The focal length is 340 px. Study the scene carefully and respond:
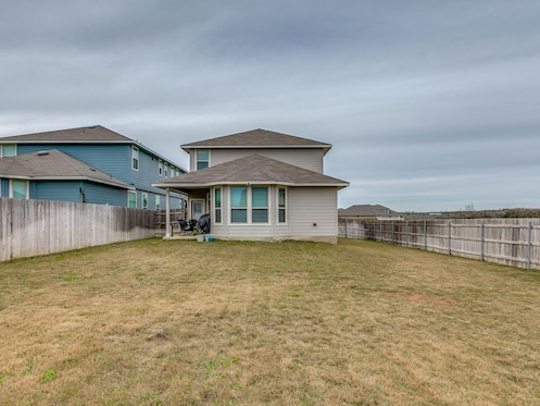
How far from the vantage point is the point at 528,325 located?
16.0ft

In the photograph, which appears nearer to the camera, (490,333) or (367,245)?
(490,333)

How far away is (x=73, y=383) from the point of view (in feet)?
9.67

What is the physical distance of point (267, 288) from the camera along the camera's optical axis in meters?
6.97

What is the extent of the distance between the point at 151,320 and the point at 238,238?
37.4 ft

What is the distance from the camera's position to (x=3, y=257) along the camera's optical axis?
9.96 m

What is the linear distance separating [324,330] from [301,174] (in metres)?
14.3

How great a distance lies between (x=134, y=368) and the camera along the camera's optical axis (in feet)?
10.8

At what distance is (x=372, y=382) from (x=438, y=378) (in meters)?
0.67

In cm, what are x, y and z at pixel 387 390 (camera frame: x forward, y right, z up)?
(295, 103, -164)

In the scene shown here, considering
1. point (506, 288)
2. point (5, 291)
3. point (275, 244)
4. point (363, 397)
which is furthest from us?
point (275, 244)

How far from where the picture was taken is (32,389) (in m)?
2.84

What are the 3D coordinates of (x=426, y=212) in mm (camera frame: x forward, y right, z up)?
(66495, 30539, -1945)

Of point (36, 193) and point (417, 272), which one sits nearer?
point (417, 272)

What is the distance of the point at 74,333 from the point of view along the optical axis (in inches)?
163

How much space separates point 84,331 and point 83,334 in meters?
0.13

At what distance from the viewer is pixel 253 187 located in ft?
53.3

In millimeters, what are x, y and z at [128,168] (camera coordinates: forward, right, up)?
(24273, -10032, 2454)

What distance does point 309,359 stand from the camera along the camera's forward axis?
3575 mm

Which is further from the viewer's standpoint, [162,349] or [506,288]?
[506,288]

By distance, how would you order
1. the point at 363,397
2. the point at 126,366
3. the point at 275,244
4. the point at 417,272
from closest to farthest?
the point at 363,397, the point at 126,366, the point at 417,272, the point at 275,244

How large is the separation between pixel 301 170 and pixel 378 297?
13395 mm

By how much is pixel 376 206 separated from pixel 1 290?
7420 cm
